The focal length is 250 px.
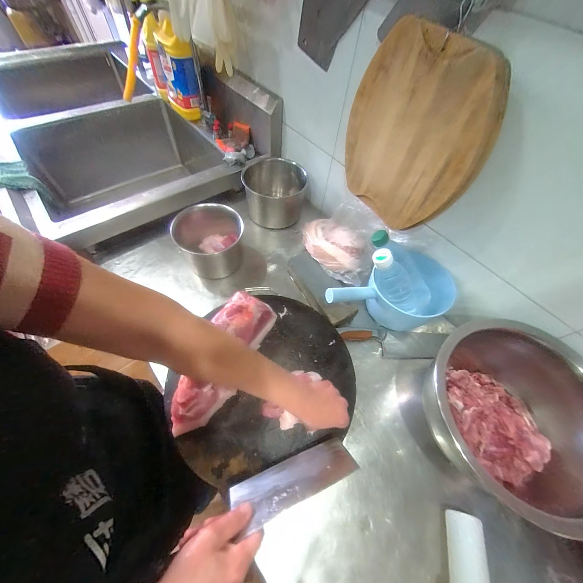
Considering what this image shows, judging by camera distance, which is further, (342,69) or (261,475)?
(342,69)

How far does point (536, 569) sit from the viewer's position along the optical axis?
403mm

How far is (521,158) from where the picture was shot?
0.38 m

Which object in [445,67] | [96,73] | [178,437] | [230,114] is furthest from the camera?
[96,73]

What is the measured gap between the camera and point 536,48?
1.018 ft

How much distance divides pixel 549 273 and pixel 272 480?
0.55 meters

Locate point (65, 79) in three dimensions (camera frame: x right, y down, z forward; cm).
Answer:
(-94.6, -88.5, 106.4)

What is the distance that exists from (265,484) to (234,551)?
0.09m

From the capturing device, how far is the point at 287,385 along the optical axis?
0.34 metres

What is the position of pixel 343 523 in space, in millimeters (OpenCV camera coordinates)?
(84, 377, 414)

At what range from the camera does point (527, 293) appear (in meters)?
0.46

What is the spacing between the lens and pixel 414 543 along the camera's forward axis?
41.1cm

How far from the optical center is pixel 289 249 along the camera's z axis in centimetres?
69.1

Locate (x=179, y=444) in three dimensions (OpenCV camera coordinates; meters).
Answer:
(-0.182, 0.248, 0.412)

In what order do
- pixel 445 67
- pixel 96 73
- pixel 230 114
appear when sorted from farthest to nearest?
pixel 96 73, pixel 230 114, pixel 445 67

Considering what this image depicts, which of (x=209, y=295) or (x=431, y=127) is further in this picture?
(x=209, y=295)

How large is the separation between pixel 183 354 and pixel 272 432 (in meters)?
0.25

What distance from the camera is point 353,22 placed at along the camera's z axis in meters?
0.44

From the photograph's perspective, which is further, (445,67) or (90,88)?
(90,88)

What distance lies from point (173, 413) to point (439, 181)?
54.6cm

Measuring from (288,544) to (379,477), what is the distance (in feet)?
0.59

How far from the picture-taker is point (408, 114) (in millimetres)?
391

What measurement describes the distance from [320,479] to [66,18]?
9.474ft
